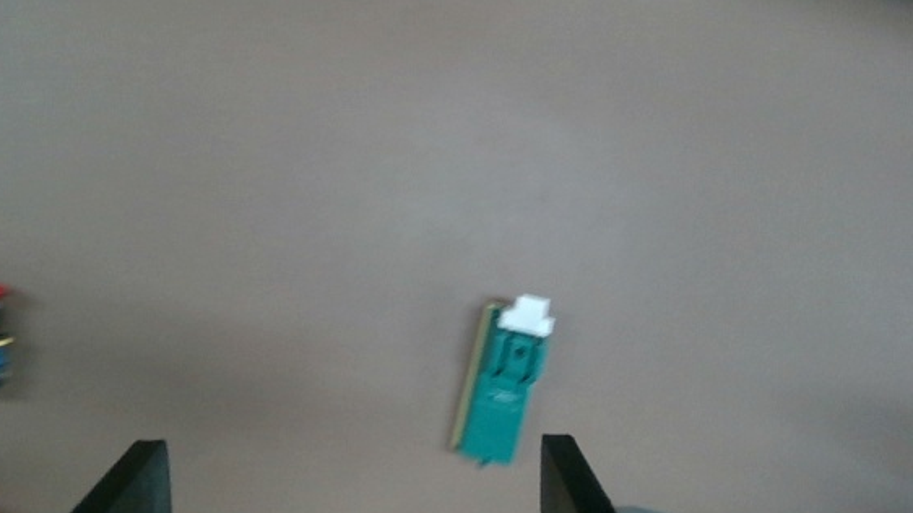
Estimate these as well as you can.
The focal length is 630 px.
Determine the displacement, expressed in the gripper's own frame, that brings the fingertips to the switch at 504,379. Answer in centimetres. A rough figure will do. 9 centimeters right; 9 centimeters down; 31 centimeters forward
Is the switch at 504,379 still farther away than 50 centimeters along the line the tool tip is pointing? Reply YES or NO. NO
